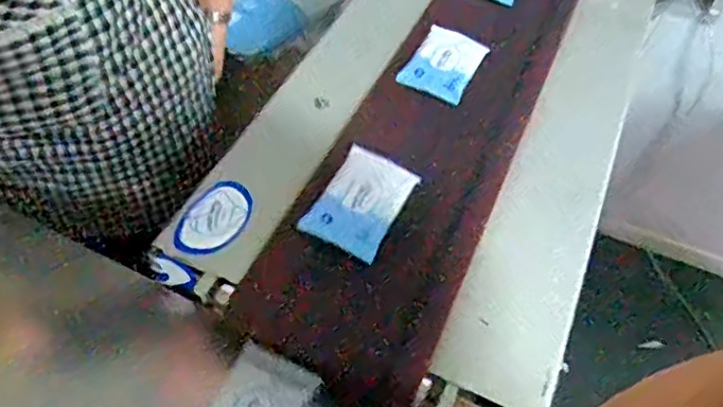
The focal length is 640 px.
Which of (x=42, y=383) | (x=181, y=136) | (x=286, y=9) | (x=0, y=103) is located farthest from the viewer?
(x=286, y=9)

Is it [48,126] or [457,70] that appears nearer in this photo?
[48,126]

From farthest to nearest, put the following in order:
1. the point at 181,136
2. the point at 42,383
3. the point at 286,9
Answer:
the point at 286,9 → the point at 181,136 → the point at 42,383

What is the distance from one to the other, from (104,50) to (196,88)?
0.166m

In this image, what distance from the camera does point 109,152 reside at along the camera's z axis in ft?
2.615

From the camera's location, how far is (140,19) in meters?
0.737

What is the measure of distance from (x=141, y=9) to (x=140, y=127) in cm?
14.9

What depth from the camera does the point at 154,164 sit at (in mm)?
866

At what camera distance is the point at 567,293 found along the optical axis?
0.697 m

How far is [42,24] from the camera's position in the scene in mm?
648

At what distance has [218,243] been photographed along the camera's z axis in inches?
26.76

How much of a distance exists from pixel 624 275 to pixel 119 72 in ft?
1.973

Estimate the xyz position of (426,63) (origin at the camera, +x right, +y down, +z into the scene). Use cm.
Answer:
(9.5, -20.5, 92.9)

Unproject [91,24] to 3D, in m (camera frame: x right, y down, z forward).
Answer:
(-0.292, -0.193, 0.688)

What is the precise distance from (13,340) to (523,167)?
66.8cm

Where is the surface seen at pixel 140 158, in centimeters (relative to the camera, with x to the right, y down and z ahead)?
(-29.1, -5.9, 83.8)

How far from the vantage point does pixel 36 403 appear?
0.790 metres

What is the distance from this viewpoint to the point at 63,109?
28.53 inches

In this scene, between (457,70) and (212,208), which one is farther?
(457,70)

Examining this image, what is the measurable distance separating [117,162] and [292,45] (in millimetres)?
906

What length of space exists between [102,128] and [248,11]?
0.875 metres

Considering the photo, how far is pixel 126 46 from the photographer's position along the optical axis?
2.403 feet

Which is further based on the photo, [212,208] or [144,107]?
[144,107]
